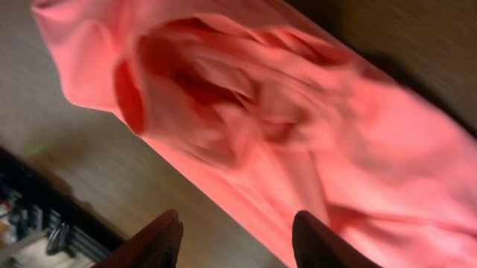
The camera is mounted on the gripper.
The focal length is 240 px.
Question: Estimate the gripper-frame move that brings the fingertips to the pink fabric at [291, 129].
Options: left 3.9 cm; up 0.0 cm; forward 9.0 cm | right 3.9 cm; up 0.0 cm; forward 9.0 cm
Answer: right 3.9 cm; up 0.0 cm; forward 9.0 cm

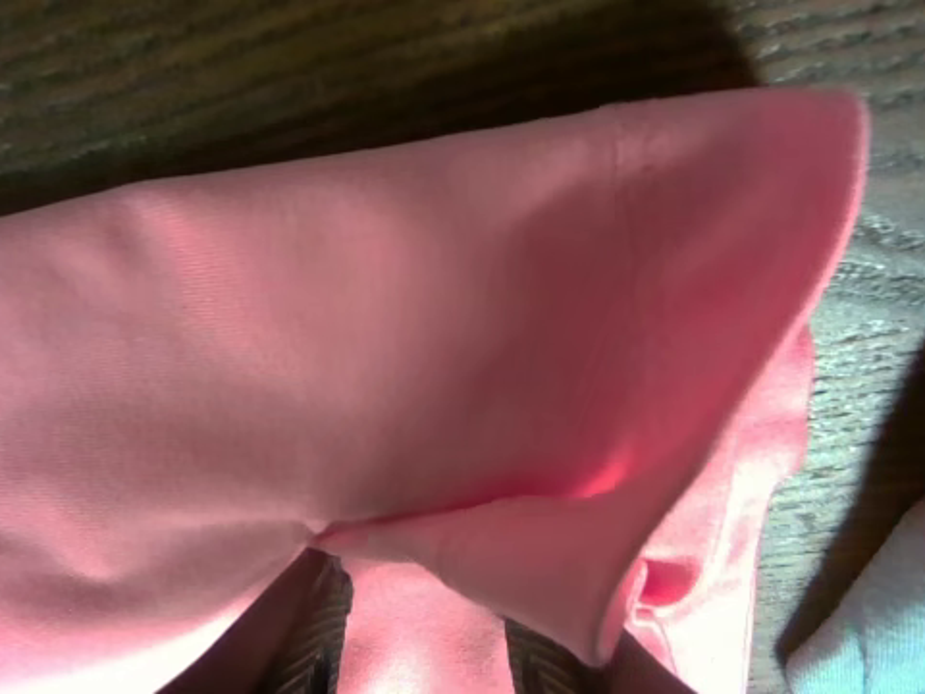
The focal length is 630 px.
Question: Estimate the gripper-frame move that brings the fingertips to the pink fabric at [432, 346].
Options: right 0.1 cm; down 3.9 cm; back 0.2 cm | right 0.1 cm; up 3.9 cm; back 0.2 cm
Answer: right 0.1 cm; up 3.9 cm; back 0.2 cm

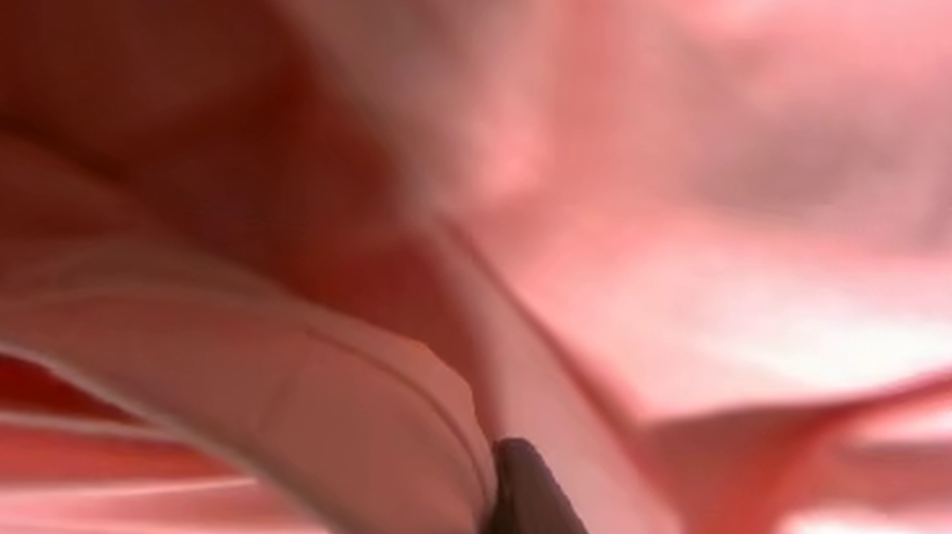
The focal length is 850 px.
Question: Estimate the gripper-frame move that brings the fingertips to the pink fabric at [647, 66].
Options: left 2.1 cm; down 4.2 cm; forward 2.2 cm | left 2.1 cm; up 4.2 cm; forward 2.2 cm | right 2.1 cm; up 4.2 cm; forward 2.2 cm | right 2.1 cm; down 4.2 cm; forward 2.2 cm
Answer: right 2.1 cm; up 4.2 cm; forward 2.2 cm

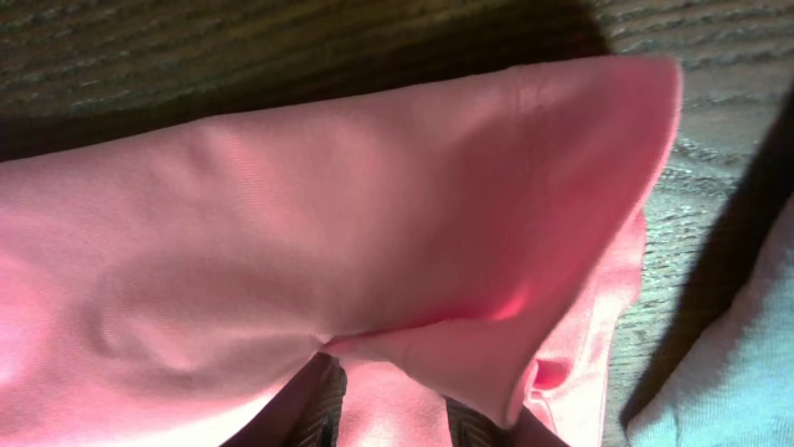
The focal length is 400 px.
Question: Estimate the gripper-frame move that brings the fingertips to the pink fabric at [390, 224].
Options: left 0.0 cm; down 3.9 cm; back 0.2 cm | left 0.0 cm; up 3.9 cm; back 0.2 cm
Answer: left 0.0 cm; up 3.9 cm; back 0.2 cm

